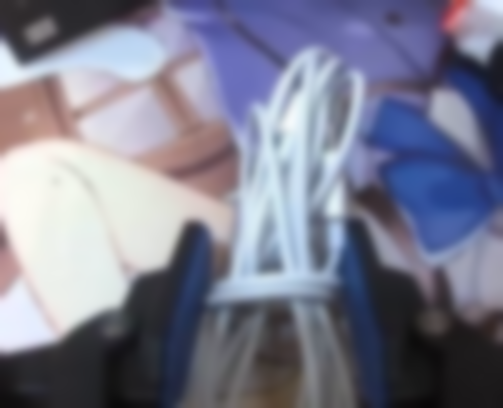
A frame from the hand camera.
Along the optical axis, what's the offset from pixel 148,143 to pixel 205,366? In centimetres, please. -4.7 centimetres
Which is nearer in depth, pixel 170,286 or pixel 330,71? pixel 170,286
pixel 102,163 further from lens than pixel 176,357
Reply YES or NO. YES
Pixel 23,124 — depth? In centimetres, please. 15.9 centimetres
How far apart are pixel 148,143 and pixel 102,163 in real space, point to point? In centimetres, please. 1.7 centimetres
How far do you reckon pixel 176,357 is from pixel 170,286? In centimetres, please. 1.7 centimetres
